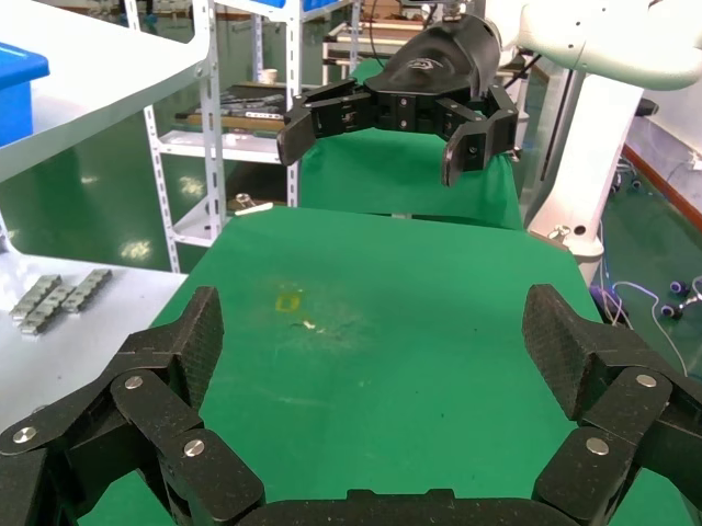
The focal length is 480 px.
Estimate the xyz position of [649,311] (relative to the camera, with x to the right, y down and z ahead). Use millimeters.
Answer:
(1365, 224, 2202)

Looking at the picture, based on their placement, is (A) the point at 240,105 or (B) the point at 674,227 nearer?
(A) the point at 240,105

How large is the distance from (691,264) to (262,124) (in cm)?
237.4

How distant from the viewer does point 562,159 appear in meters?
1.75

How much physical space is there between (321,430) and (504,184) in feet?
3.29

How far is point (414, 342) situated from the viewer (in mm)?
607

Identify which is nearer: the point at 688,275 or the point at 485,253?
the point at 485,253

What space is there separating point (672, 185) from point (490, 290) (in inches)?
123.47

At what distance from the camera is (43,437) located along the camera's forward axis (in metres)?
0.09

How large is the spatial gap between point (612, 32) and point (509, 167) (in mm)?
816

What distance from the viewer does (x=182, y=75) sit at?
1.931 ft

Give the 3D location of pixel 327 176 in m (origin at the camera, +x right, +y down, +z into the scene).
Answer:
(-0.070, -0.251, 1.395)

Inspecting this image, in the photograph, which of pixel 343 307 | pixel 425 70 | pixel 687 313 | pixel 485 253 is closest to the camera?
pixel 425 70

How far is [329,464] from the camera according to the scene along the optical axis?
0.45m

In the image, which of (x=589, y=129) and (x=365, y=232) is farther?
(x=589, y=129)

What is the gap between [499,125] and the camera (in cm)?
28.8

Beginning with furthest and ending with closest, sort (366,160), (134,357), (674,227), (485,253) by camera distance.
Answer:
(674,227), (366,160), (485,253), (134,357)

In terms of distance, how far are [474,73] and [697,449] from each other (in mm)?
304

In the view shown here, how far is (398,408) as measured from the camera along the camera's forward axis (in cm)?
51.3

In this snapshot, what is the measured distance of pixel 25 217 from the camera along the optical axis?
95.90 inches

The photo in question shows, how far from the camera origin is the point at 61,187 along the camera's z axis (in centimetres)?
273.2

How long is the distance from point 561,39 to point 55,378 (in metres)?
0.77

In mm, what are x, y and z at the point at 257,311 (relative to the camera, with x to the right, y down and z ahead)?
(-126, 66, 636)
